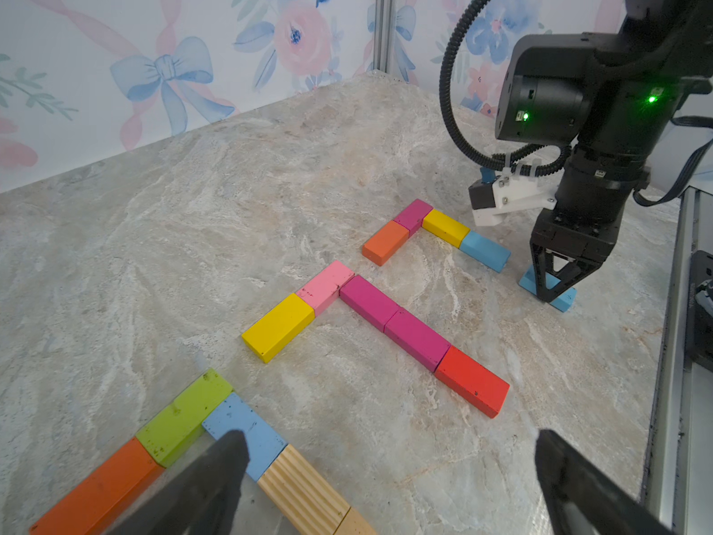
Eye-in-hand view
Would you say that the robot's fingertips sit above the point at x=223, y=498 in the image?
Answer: Yes.
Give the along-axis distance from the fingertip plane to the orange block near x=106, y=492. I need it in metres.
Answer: 0.051
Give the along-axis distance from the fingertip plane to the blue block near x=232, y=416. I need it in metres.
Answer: 0.096
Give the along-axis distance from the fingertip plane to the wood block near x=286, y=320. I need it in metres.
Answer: 0.171
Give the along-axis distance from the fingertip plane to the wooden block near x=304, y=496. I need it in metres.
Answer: 0.055
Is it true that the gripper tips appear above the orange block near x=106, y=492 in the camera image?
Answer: Yes.
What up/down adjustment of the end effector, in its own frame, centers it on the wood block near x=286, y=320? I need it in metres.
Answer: down: 0.080
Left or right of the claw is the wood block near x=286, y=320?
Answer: left
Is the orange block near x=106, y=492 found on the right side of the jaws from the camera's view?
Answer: No.
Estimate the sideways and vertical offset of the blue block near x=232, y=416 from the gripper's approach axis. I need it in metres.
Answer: left: 0.122; down: 0.109
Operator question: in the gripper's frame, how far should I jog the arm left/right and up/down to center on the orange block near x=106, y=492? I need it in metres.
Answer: left: 0.185; down: 0.121
